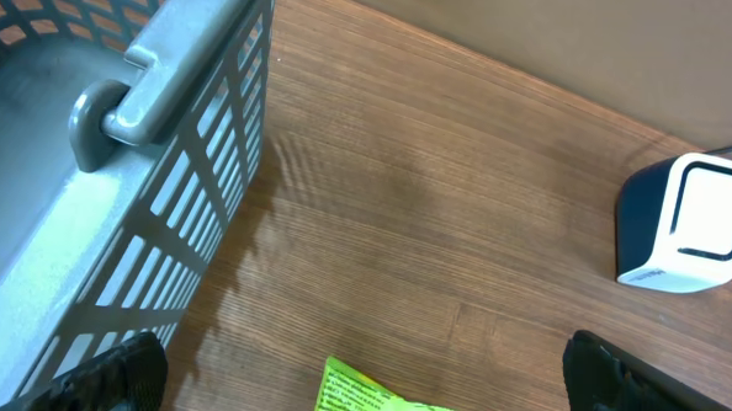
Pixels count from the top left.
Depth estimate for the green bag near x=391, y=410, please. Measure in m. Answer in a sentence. The green bag near x=391, y=410 has a depth from the camera of 0.310 m.
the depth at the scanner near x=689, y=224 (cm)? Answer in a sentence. Measured from the camera, the scanner near x=689, y=224 is 35.7 cm away.
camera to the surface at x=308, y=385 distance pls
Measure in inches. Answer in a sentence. In this image, the depth of the surface at x=308, y=385 is roughly 13.2 in.
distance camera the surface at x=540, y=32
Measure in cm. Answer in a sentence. The estimated depth of the surface at x=540, y=32 from the camera is 42.2 cm.
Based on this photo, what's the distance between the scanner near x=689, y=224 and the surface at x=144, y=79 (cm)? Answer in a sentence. The real-world distance between the scanner near x=689, y=224 and the surface at x=144, y=79 is approximately 43.4 cm.
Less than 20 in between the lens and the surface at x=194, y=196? Yes.
